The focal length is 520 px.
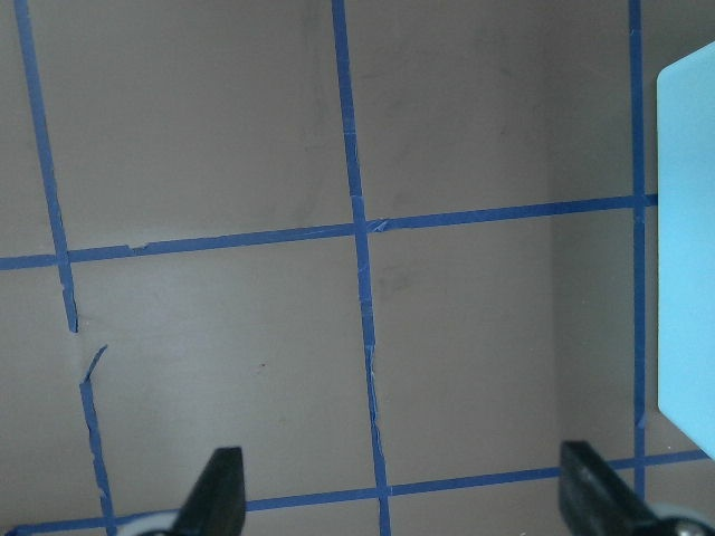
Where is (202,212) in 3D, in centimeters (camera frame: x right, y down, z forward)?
(-13.3, -4.3, 42.5)

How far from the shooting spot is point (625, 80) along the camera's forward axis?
1.388 ft

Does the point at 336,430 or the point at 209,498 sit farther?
the point at 336,430

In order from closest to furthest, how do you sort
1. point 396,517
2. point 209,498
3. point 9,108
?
1. point 209,498
2. point 9,108
3. point 396,517

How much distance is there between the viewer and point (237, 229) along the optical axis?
1.407ft

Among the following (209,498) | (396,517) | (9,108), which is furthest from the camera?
(396,517)

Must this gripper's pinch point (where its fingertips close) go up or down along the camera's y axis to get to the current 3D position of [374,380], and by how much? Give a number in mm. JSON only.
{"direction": "down", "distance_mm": 42}

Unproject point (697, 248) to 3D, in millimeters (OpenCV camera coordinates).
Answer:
(256, -12, 394)

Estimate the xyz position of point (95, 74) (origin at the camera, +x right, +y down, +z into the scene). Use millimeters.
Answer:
(-211, -150, 404)

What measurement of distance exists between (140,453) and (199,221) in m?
0.21

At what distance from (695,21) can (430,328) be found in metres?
0.33

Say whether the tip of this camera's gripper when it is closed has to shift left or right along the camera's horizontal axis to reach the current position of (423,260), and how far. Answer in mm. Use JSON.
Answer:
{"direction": "right", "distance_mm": 40}

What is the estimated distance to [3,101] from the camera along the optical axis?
1.326ft

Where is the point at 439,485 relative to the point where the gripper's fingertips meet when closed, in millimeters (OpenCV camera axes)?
(58, 143, 315)

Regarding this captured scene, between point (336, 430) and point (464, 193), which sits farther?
point (336, 430)

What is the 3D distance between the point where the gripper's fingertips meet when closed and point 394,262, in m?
0.29

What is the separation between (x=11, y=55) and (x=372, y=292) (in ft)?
1.12

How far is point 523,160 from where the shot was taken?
43.0 centimetres

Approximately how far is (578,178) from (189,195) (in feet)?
1.06

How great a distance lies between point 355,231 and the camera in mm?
433

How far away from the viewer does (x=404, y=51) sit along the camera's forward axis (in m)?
0.41

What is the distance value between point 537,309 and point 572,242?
0.212 feet

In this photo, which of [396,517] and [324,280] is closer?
[324,280]

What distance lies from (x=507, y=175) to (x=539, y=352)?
158 mm

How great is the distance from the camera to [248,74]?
1.343ft

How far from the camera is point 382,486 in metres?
0.47

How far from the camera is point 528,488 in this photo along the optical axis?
0.48m
